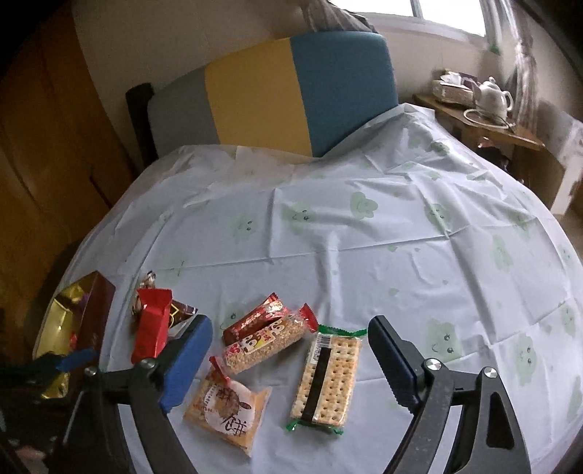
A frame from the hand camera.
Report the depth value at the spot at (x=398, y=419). 0.146 m.
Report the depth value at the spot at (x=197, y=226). 0.397 m.
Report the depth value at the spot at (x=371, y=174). 0.569 m.
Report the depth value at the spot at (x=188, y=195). 0.586 m.
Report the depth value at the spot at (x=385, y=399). 0.164 m.
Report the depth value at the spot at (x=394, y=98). 0.634 m.
